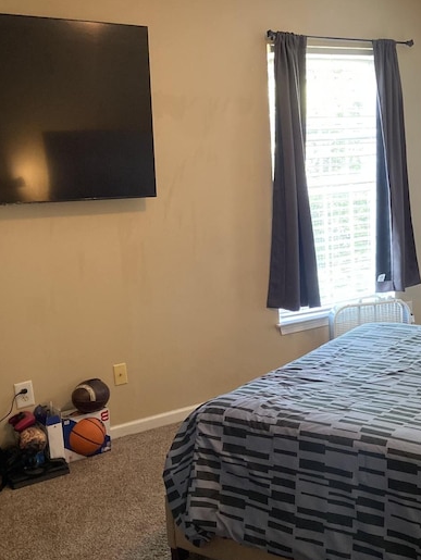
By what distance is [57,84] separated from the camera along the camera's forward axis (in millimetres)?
3345

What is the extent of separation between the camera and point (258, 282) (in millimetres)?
4167

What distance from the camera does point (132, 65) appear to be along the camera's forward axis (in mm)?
3535

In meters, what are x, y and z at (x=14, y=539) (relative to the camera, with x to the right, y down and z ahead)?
(-0.79, 1.05, 2.79)

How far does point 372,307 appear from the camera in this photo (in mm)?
4443

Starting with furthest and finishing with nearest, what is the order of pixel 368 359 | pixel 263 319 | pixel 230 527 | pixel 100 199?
1. pixel 263 319
2. pixel 100 199
3. pixel 368 359
4. pixel 230 527

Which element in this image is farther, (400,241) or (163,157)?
(400,241)

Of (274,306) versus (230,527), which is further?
(274,306)

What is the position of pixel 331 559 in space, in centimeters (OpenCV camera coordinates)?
(36, 84, 201)

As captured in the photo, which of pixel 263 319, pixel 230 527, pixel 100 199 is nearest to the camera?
pixel 230 527

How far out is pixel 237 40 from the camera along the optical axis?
3954mm

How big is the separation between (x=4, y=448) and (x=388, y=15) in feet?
11.6

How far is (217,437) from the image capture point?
2312 mm

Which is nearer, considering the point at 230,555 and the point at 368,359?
the point at 230,555

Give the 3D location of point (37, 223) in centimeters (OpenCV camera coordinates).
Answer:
(-86, -28, 349)

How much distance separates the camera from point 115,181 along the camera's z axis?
11.7 feet

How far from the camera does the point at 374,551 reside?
75.9 inches

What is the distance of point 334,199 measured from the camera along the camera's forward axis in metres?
4.43

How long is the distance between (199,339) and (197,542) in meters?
1.77

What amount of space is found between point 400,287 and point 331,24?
5.74ft

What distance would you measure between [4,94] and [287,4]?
183 cm

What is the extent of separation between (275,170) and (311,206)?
0.42 m

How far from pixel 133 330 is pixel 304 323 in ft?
3.80
